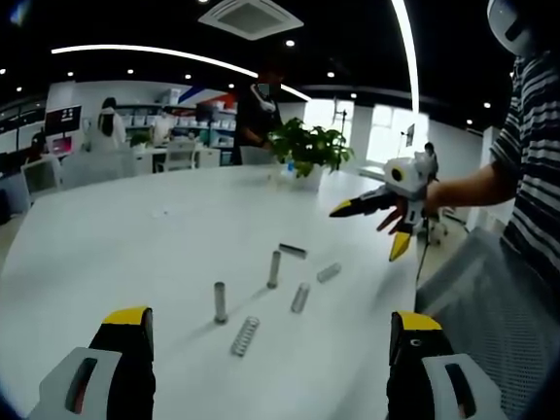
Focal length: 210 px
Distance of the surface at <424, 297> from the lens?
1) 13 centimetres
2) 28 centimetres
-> 2)
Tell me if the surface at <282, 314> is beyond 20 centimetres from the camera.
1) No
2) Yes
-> 2)
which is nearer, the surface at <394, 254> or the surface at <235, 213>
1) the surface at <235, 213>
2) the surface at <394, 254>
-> 2)
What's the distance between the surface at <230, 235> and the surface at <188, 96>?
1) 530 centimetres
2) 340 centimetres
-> 1)
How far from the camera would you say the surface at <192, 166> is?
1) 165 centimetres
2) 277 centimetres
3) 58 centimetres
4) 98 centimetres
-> 2)
